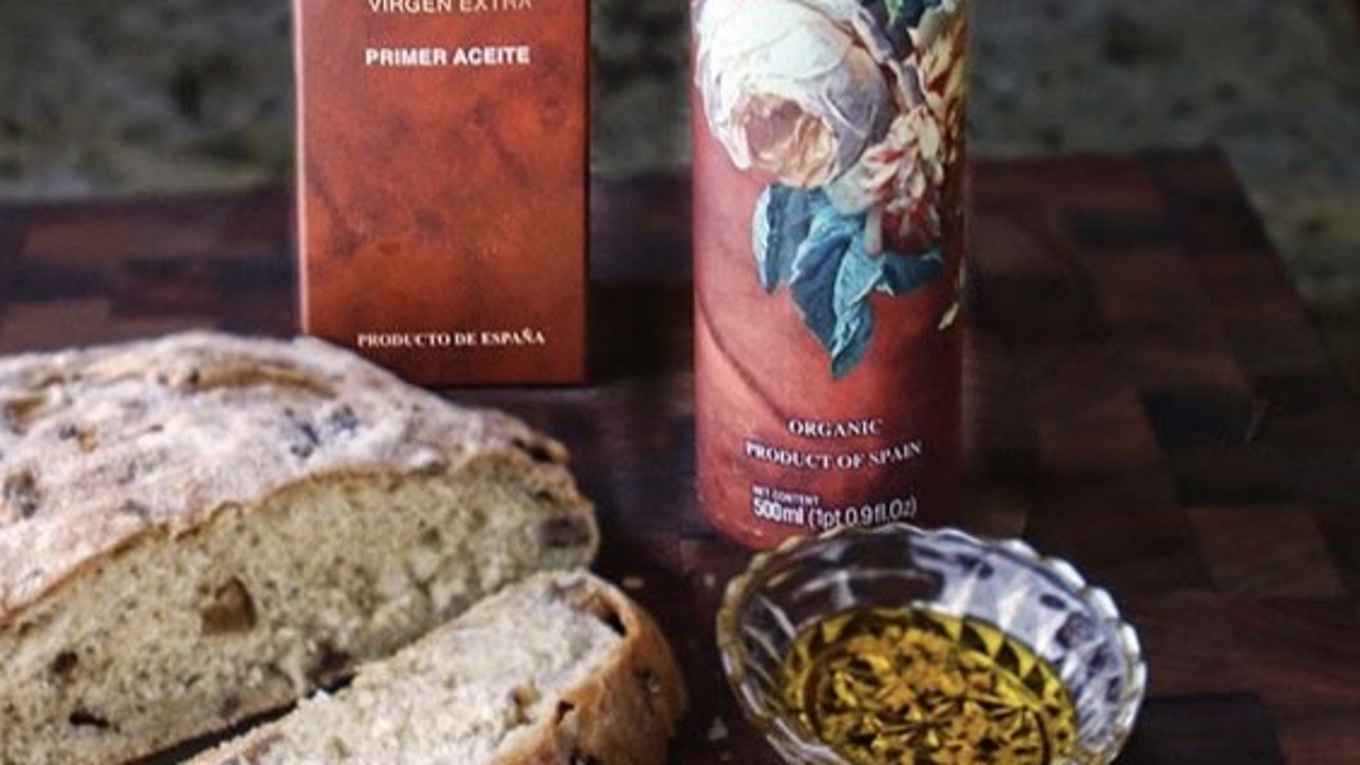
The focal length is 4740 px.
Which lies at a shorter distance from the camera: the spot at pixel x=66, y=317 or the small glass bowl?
the small glass bowl
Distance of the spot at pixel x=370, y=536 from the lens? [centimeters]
approximately 108.8 cm
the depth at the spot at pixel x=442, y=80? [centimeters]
approximately 116.8 cm
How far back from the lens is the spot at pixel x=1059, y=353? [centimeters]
approximately 123.0 cm
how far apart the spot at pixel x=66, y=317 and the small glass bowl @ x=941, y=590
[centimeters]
approximately 28.2 cm
